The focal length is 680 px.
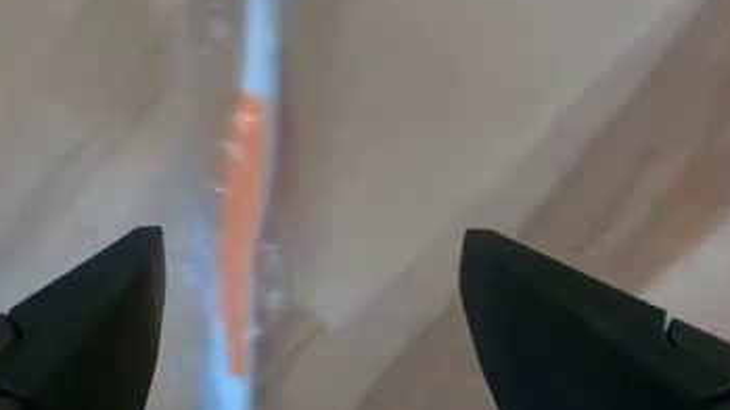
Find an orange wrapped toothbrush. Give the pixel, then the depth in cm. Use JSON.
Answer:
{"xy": [239, 168], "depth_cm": 14.1}

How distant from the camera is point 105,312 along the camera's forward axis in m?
0.074

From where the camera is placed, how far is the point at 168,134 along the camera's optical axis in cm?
13.7

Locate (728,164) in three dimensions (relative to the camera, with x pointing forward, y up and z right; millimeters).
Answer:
(155, 9, 75)

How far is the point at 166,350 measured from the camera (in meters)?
0.155

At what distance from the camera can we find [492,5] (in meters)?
0.136

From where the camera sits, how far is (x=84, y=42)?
0.419 ft

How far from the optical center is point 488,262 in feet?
0.326

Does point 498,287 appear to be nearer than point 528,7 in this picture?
Yes

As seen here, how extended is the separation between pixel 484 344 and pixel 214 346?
0.075m

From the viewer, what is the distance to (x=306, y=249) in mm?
150

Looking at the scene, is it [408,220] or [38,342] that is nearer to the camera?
[38,342]

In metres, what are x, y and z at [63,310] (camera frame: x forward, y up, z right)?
(0.072, -0.012, -0.033)

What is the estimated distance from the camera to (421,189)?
0.149 meters

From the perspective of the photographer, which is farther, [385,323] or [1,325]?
[385,323]

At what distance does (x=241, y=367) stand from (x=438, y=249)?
0.053m

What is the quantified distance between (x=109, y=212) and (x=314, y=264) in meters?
0.046
